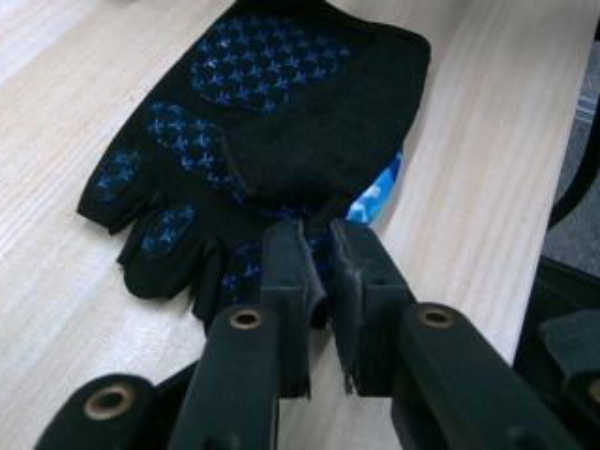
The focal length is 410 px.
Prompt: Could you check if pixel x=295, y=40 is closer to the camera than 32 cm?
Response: Yes.

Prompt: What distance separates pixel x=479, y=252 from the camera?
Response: 12.7 cm.

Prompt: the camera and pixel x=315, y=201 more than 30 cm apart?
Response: No.

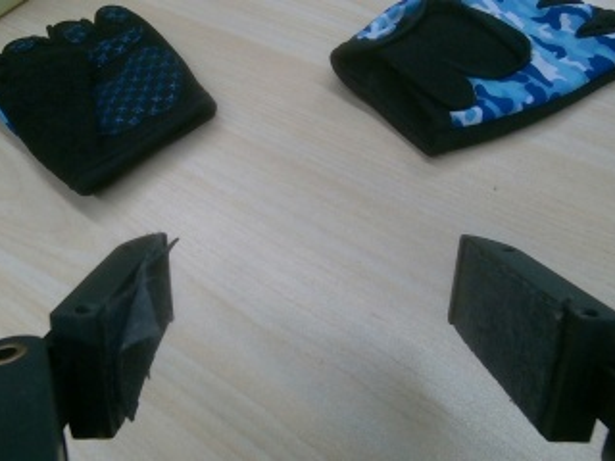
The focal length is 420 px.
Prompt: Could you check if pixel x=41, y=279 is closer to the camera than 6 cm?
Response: No.

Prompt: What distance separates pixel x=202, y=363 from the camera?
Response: 13.0 cm.

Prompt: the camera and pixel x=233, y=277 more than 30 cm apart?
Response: No.

